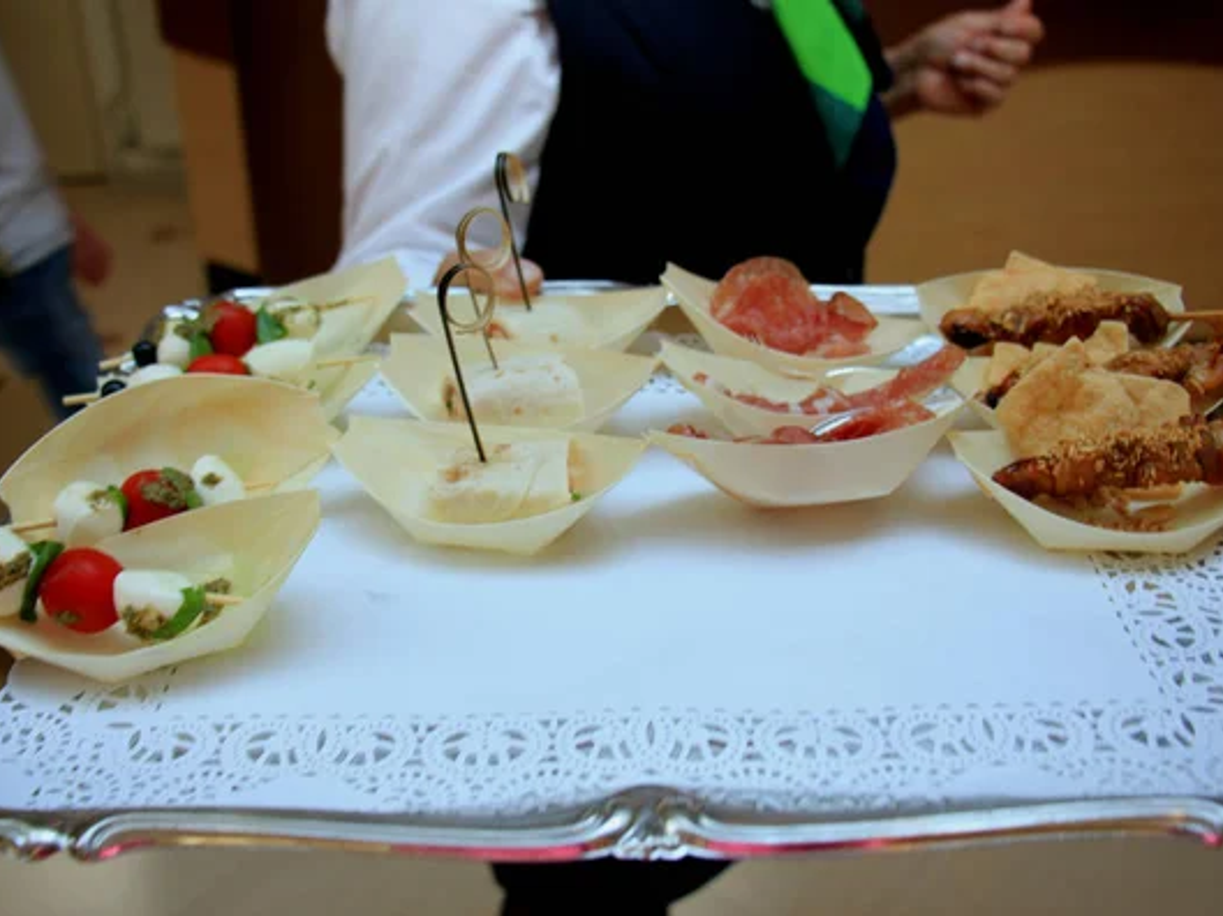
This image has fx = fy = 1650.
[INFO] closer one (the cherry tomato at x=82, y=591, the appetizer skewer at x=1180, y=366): cherry tomato
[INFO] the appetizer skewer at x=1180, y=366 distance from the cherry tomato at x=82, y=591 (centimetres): 39.5
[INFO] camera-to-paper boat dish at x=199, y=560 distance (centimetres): 53.4
